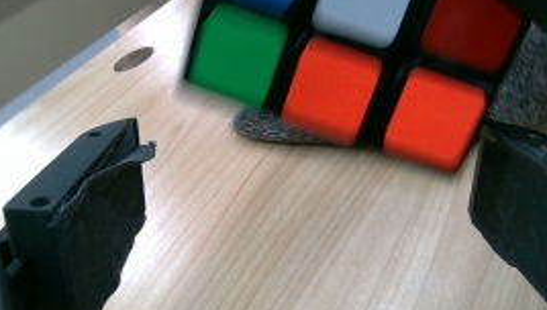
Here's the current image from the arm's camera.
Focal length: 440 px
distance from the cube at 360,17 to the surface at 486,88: 30 millimetres
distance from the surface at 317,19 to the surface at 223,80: 25 millimetres
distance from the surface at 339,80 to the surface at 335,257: 126 millimetres
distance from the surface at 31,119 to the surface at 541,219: 475 millimetres
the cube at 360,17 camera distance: 96 millimetres
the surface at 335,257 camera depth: 207 millimetres
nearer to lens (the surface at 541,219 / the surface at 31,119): The surface at 541,219
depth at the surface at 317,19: 97 millimetres
